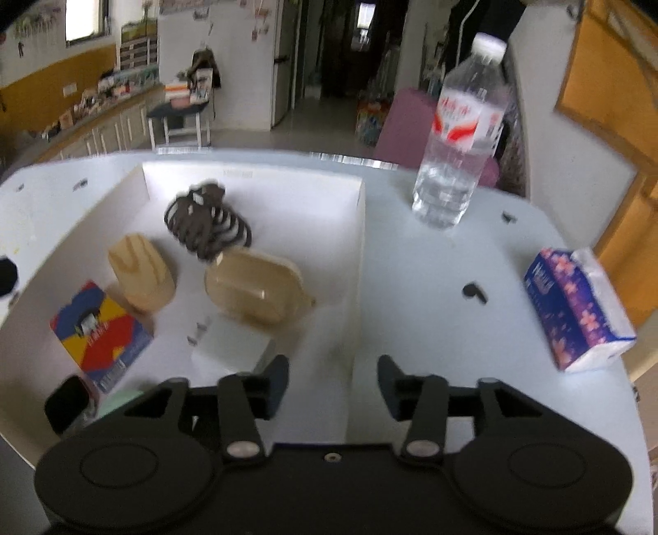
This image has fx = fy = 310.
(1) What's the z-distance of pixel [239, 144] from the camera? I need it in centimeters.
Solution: Pixel [239, 144] sits about 215.5 cm away.
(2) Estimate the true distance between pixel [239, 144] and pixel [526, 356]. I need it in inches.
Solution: My estimate is 96.0 in.
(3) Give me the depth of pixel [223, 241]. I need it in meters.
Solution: Its depth is about 0.255 m.
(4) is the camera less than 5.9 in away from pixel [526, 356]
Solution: Nope
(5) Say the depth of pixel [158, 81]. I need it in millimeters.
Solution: The depth is 1980 mm.
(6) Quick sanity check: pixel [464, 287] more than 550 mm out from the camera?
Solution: Nope
